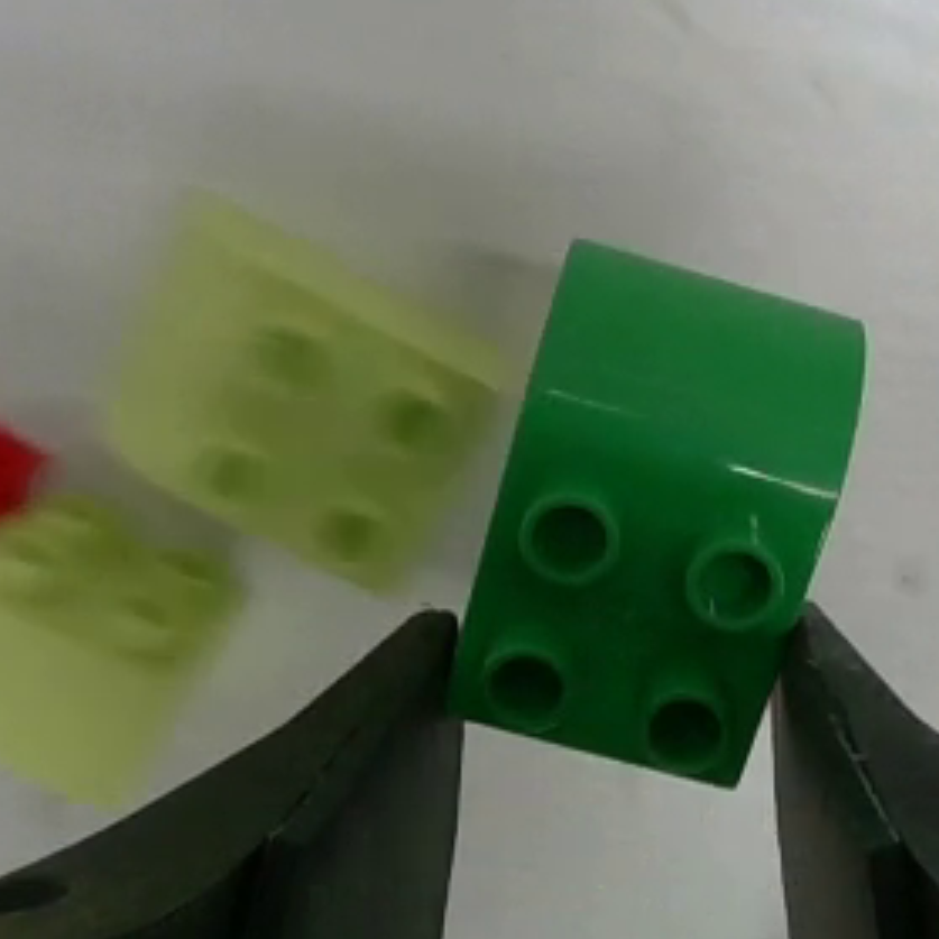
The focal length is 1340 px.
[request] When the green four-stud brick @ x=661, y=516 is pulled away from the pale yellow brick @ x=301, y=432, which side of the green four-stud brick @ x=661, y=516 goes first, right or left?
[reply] right
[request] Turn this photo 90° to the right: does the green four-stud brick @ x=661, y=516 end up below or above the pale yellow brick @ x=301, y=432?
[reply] below
